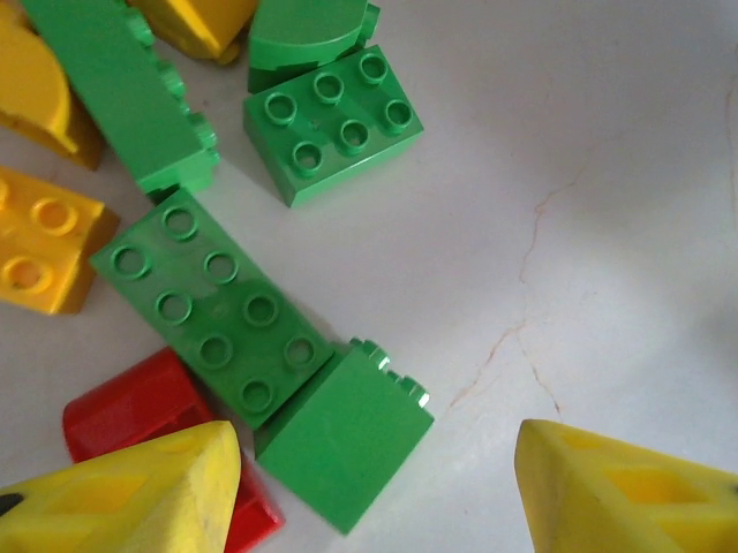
Input: To crop the green brick at (175, 264) out of the photo while keeping the small green lego at (337, 442), which edge should you trim from: top or bottom? Answer in JSON.
Output: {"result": "top"}
Input: Which way would a fan aimed from the small green lego at (337, 442) at the green brick at (175, 264) push the air, right or left as seen by the camera? Answer in JSON.
Output: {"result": "left"}
Input: To widen the gap between the green brick at (175, 264) and the small green lego at (337, 442) by nudging only the small green lego at (337, 442), which side of the small green lego at (337, 442) do you touch, left or right, in the camera's view? Answer in JSON.
Output: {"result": "left"}
